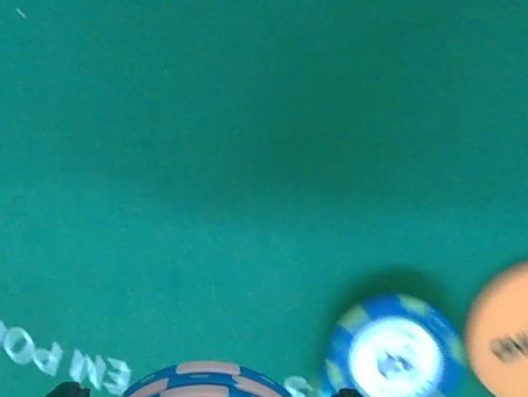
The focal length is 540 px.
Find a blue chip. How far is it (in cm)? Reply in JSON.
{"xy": [394, 352], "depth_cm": 16.2}
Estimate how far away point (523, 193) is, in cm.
16.6
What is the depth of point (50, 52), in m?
0.164
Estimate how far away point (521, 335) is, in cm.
16.9
